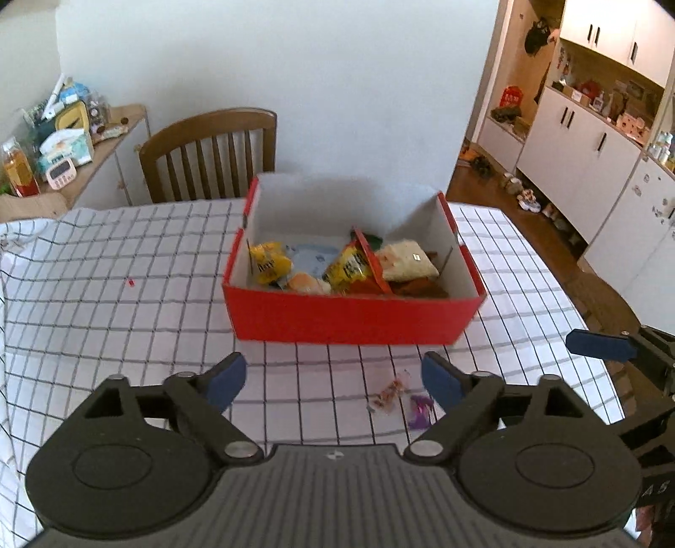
straight-line distance the surface at (267, 314) to the yellow bag at pixel (270, 261)	10 centimeters
lens-to-checked tabletop at pixel (127, 304) distance	38 centimeters
distance from camera to the pale wrapper at pixel (407, 264)	37 centimeters
the red box at pixel (350, 318) z distance from camera	32 centimeters
farther-by the surface at (530, 166) vs the yellow bag at pixel (270, 261)	165 centimeters
d(the red-and-yellow packet at pixel (357, 266), the pale wrapper at pixel (407, 264))	6 centimeters
